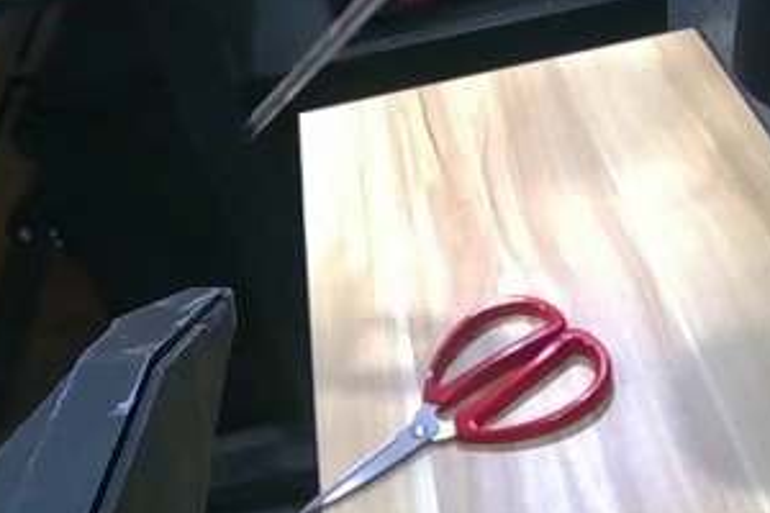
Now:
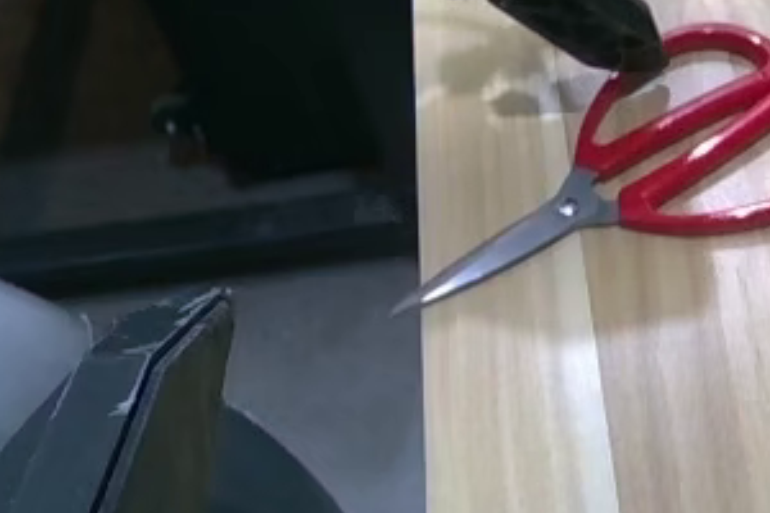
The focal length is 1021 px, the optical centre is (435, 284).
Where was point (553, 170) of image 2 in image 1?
[409, 406]
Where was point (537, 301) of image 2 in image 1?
[401, 500]
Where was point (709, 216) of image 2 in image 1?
[516, 428]
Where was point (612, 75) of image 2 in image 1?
[448, 337]
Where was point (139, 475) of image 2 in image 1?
on the gripper
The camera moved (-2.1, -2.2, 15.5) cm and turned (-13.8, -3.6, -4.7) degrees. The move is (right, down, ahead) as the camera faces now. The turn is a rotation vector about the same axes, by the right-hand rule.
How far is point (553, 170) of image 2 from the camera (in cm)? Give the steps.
Same point in image 1: (409, 406)
Lens distortion: small
With the camera's turn undone = (409, 406) rotated by (13.8, 3.6, 4.7) degrees = (474, 159)
Disparity in x = 474 - 553 = -79 px
Pixels from centre = 474 - 435 = 39 px
Depth = (focal length · move right - pixels from centre · move ahead) / disparity = (1021 · (-2.1) - 39 · 15.5) / (-79) = (-2144.1 - 604.5) / (-79) = -2748.6 / (-79) = 34.8 cm
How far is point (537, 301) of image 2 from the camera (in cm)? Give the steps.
Same point in image 1: (401, 500)
Lens distortion: small
With the camera's turn undone = (401, 500) rotated by (13.8, 3.6, 4.7) degrees = (458, 250)
Disparity in x = 458 - 537 = -79 px
Pixels from centre = 458 - 435 = 23 px
Depth = (focal length · move right - pixels from centre · move ahead) / disparity = (1021 · (-2.1) - 23 · 15.5) / (-79) = (-2144.1 - 356.5) / (-79) = -2500.6 / (-79) = 31.7 cm
